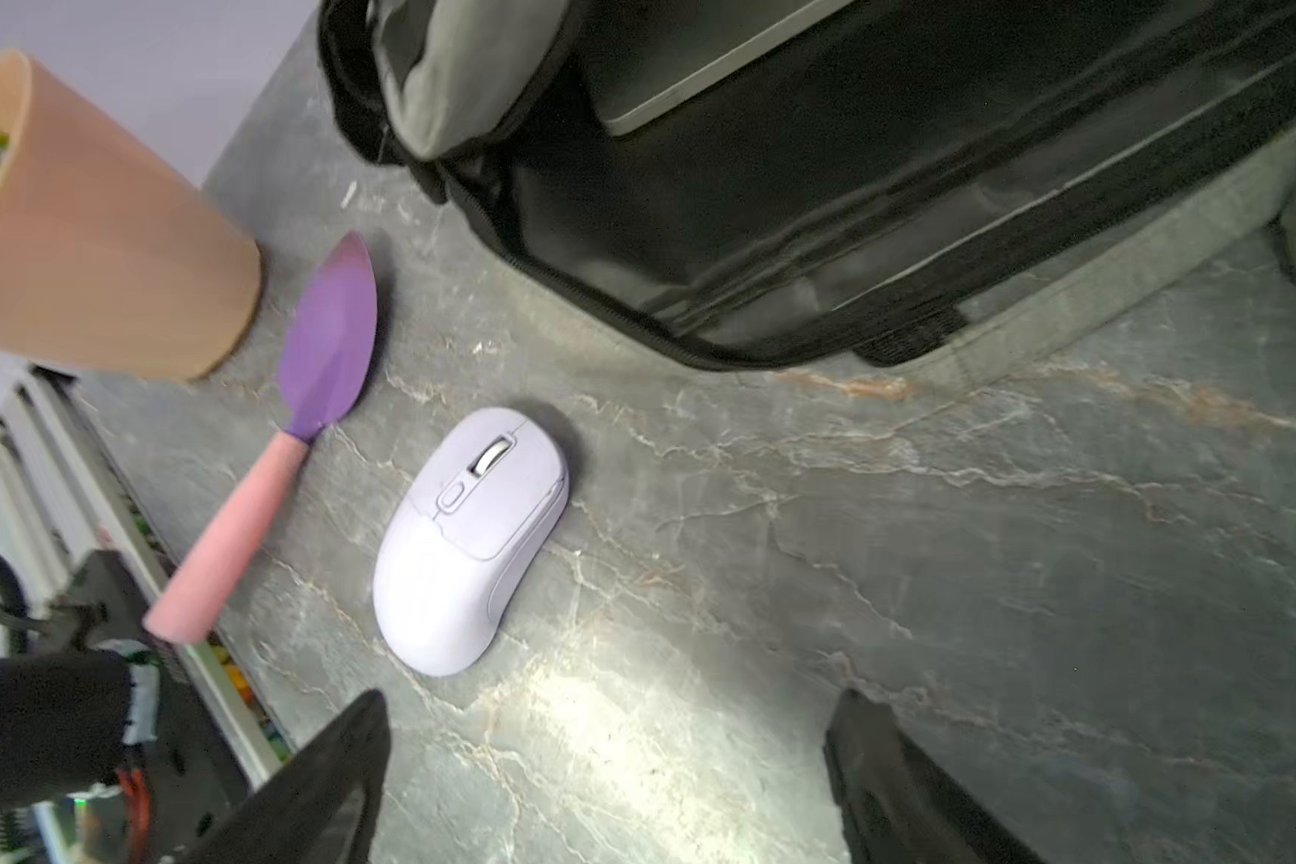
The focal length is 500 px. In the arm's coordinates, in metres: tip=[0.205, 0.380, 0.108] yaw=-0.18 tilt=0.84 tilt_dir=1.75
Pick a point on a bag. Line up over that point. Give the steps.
Bag: pixel (932, 141)
Spot straight below the gripper: (699, 679)
Gap right in the picture ≈ 0.095 m
Gap up in the picture ≈ 0.166 m
Picture right, in the arm's axes = (cos(yaw), sin(yaw)) = (cos(-0.18), sin(-0.18)) = (0.984, -0.179)
Picture up, in the arm's axes = (-sin(yaw), cos(yaw)) = (0.179, 0.984)
Move = gap right * picture right + gap up * picture up = 0.095 * (0.984, -0.179) + 0.166 * (0.179, 0.984) = (0.123, 0.146) m
Target = tip + move = (0.205, 0.380) + (0.123, 0.146) = (0.328, 0.526) m
Distance to move = sqrt(0.123^2 + 0.146^2) = 0.191 m
Already lined up (within 0.02 m)? 0.191 >= 0.02, so no
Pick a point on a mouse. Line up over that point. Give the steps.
Mouse: pixel (484, 503)
Spot straight below the gripper: (699, 679)
Gap right in the picture ≈ -0.074 m
Gap up in the picture ≈ 0.059 m
Picture right, in the arm's axes = (cos(yaw), sin(yaw)) = (cos(-0.18), sin(-0.18)) = (0.984, -0.179)
Picture up, in the arm's axes = (-sin(yaw), cos(yaw)) = (0.179, 0.984)
Move = gap right * picture right + gap up * picture up = -0.074 * (0.984, -0.179) + 0.059 * (0.179, 0.984) = (-0.062, 0.071) m
Target = tip + move = (0.205, 0.380) + (-0.062, 0.071) = (0.143, 0.451) m
Distance to move = sqrt((-0.062)^2 + 0.071^2) = 0.094 m
Already lined up (within 0.02 m)? 0.094 >= 0.02, so no
